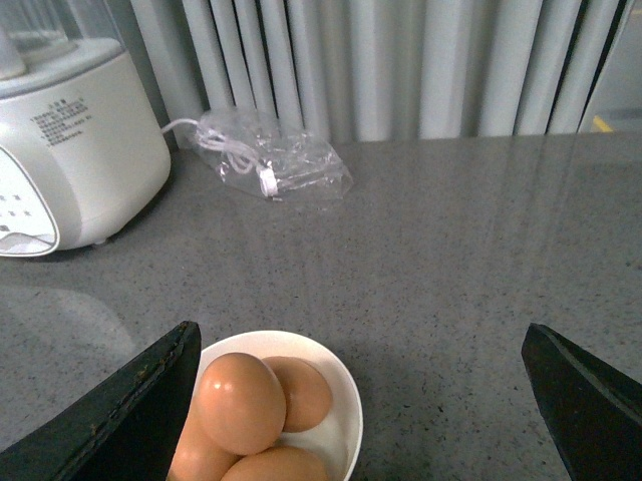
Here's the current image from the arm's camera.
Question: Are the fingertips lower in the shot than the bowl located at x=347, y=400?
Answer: no

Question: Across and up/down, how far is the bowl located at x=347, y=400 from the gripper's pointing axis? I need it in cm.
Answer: right: 0.6 cm / down: 11.7 cm

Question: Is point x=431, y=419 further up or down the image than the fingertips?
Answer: down

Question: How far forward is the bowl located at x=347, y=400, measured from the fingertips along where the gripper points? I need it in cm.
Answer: 7.4 cm

